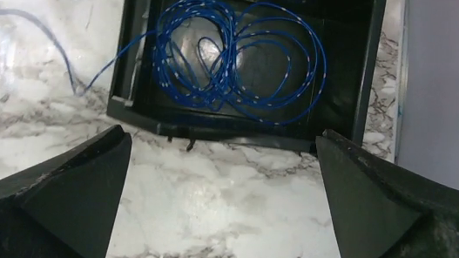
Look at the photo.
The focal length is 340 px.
[request] From fingertips to the black bin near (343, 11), what's the distance? Report lengths in centimetres.
[reply] ~17.2 cm
